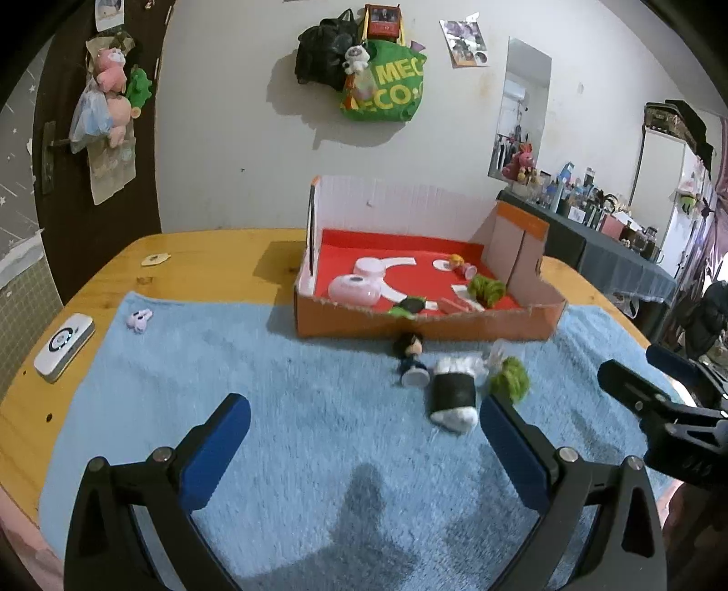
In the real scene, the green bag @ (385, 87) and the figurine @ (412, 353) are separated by 44.3 inches, point to point.
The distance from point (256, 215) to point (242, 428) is 54.3 inches.
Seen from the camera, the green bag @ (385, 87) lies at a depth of 32.9 inches.
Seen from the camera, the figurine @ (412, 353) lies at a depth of 8.8 inches.
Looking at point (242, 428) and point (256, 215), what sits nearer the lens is point (242, 428).
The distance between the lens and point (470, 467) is 6.1 inches.
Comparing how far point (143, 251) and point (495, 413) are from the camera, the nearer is point (495, 413).
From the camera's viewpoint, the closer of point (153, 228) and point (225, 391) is point (225, 391).
